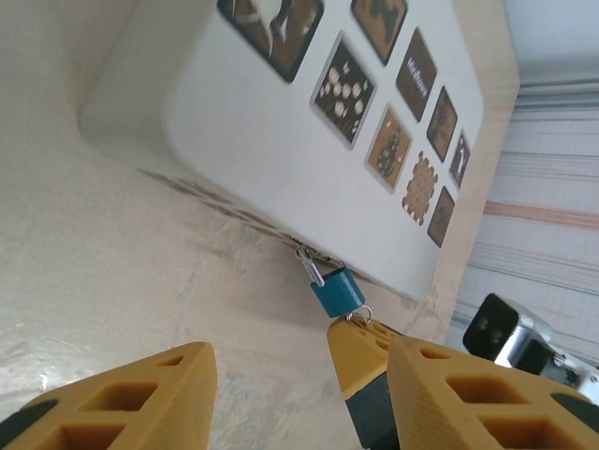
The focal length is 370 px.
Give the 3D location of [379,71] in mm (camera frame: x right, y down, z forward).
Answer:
(42, -76, 184)

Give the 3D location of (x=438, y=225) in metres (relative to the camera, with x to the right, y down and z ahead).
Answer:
(0.109, 0.002, 0.277)

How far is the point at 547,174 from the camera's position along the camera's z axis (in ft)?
2.190

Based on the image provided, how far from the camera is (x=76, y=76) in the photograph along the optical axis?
0.161 m

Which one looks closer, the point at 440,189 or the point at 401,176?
the point at 401,176

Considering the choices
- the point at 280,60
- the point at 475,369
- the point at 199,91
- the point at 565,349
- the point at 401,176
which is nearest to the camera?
the point at 475,369

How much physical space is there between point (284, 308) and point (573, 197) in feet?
1.999

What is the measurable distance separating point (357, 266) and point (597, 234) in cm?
60.2

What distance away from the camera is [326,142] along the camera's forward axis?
0.164 m

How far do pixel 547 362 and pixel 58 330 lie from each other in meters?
0.256

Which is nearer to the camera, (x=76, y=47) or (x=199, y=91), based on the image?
(x=199, y=91)

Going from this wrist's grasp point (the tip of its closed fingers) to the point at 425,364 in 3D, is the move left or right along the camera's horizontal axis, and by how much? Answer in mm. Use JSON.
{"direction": "right", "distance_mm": 26}

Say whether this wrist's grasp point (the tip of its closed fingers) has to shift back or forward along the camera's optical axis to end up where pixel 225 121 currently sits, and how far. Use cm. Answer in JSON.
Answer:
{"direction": "forward", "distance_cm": 2.9}

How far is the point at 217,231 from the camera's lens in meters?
0.232

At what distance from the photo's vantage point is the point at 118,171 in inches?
7.15

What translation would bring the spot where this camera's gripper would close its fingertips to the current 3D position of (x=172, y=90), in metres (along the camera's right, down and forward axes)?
(-0.037, -0.074, 0.014)

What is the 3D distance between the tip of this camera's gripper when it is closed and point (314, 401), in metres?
0.288

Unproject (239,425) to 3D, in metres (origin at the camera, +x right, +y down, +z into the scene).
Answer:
(-0.043, 0.154, 0.277)

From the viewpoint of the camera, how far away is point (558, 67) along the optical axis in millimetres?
716

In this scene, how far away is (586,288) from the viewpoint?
0.578 m

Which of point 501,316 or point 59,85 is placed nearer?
point 59,85

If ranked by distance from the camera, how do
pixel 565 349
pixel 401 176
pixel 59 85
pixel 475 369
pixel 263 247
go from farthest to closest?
1. pixel 565 349
2. pixel 263 247
3. pixel 401 176
4. pixel 59 85
5. pixel 475 369

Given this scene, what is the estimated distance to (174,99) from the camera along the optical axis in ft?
0.356

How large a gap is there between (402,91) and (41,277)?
0.675 feet

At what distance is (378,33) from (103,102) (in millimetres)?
131

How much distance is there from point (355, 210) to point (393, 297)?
275 millimetres

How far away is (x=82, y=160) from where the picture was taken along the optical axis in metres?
0.169
